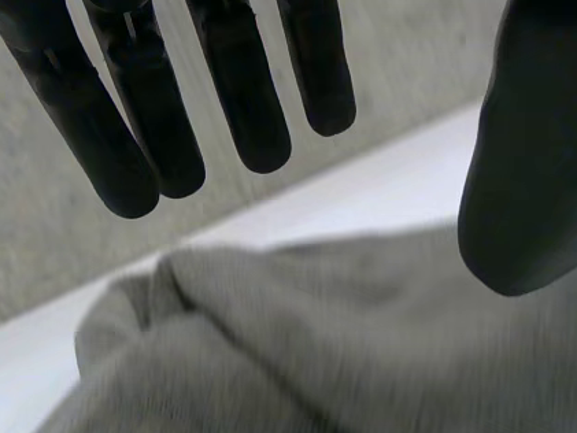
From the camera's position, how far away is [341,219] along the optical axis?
55.2cm

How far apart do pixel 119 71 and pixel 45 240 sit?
0.568m

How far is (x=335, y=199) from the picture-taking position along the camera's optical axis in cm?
63.1

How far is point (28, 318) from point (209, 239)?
227 millimetres

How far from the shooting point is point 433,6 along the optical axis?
809 mm

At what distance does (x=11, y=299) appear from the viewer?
63.3cm

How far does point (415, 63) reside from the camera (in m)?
0.811

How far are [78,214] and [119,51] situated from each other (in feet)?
1.849

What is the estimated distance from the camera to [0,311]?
0.630m

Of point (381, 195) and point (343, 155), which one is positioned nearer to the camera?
point (381, 195)

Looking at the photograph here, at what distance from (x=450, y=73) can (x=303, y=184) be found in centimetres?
30.5

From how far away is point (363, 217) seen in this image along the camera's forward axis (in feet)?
1.751

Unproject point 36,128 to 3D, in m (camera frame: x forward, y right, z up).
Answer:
(0.620, -0.290, 0.102)

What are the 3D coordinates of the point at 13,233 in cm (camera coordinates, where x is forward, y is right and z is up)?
(62.4, -32.0, -2.0)

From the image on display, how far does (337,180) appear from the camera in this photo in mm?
712

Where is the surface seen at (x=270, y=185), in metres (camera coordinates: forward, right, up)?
(0.744, -0.024, 0.042)

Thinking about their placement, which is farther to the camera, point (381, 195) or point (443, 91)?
point (443, 91)

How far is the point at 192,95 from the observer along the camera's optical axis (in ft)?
2.249

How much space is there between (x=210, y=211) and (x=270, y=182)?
3.66 inches

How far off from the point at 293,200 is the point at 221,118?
144mm
